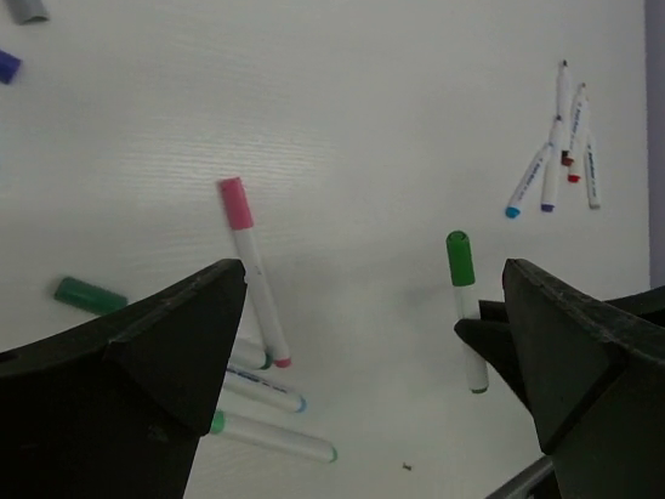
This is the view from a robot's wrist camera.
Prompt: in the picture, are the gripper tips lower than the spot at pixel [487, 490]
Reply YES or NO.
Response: NO.

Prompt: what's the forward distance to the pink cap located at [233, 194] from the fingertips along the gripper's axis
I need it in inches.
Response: Around 4.0 inches forward.

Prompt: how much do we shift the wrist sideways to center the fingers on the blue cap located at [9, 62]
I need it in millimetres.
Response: Roughly 160 millimetres left for the blue cap located at [9, 62].

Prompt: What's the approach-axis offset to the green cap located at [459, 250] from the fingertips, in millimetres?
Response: Roughly 60 millimetres.

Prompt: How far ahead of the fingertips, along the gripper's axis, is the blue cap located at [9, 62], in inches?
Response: 3.9 inches.

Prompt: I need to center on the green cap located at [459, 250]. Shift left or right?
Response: Should be right.

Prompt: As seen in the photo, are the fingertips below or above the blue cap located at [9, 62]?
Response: The fingertips appear below the blue cap located at [9, 62] in the photo.

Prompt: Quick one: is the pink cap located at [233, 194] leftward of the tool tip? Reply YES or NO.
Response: YES.

